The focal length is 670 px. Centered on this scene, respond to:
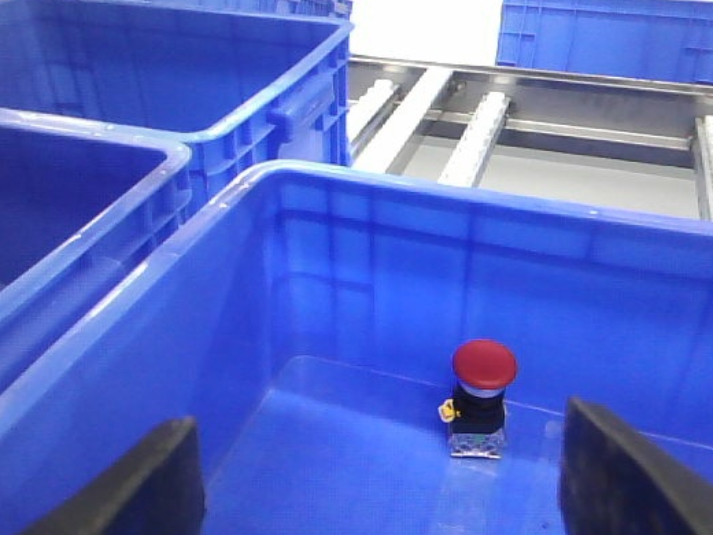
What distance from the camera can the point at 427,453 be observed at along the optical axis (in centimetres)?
42.9

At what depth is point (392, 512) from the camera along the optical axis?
39.5cm

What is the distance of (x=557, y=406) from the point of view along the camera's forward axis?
1.468 feet

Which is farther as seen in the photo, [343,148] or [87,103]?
[87,103]

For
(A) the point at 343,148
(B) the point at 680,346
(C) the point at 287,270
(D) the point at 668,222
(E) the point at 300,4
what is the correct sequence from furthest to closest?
(E) the point at 300,4
(A) the point at 343,148
(C) the point at 287,270
(B) the point at 680,346
(D) the point at 668,222

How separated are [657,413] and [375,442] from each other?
18.1 centimetres

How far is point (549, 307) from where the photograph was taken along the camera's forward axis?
406mm

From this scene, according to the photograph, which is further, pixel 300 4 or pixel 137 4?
pixel 300 4

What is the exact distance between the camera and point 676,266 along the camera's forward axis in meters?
0.363

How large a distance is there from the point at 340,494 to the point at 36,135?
0.317m

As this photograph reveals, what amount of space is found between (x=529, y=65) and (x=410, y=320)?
85.6cm

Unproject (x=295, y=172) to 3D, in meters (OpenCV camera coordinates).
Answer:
(-0.038, -0.059, 0.418)

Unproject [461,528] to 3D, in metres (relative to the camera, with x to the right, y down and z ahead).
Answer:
(0.060, 0.150, 0.385)

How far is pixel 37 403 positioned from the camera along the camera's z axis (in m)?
0.272

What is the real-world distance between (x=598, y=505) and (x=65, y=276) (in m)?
0.312

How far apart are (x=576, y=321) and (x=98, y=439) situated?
27.2 centimetres

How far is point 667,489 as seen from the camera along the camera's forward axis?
0.273ft

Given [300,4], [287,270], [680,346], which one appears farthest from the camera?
[300,4]

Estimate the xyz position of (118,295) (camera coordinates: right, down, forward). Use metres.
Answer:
(-0.111, 0.013, 0.319)

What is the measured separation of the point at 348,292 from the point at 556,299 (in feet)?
0.449

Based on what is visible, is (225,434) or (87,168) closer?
(225,434)

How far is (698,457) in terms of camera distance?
0.417 meters

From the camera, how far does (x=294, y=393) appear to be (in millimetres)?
474
